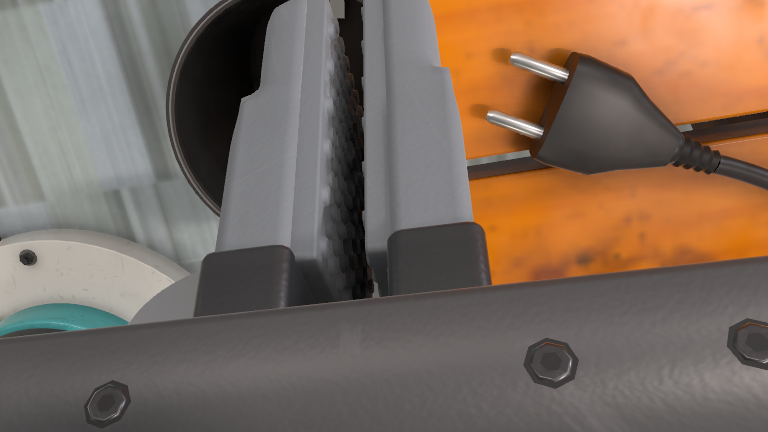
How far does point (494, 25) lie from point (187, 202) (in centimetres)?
86.4

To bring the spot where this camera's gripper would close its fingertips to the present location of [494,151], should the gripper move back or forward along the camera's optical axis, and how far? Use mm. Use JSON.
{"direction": "forward", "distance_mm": 104}

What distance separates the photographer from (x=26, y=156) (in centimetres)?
100.0

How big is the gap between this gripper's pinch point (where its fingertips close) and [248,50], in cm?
80.6

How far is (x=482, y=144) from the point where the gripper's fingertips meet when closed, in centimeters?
11.0

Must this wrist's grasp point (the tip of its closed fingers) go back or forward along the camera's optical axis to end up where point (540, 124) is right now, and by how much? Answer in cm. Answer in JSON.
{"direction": "forward", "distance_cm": 9.6}

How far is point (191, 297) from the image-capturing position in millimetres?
579

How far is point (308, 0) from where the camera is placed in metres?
0.113

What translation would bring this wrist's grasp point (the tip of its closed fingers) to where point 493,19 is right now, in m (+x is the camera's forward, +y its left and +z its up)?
(0.089, -0.038, 0.036)

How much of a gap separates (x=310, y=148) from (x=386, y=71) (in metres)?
0.017

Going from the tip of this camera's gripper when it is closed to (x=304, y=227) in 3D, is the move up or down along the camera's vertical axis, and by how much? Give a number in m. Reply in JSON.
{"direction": "down", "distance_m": 0.028}

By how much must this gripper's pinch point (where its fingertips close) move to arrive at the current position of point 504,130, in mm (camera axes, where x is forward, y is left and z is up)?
(101, -43, 2)

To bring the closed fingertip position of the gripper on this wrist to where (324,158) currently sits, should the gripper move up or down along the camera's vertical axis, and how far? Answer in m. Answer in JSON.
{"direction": "down", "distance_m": 0.018}

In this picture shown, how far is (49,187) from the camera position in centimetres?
101.6

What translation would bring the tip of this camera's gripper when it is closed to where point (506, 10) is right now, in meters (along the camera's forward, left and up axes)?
(0.088, -0.042, 0.038)

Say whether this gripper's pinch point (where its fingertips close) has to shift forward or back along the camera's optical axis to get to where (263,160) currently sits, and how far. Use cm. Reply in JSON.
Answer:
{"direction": "back", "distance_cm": 3.6}

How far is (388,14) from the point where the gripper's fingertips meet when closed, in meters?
0.023

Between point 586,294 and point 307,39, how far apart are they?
63 millimetres

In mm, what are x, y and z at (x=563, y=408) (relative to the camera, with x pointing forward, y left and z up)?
(60, -16, -17)

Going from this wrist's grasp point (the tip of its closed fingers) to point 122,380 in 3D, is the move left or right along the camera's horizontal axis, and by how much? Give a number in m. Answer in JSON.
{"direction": "left", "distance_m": 0.023}
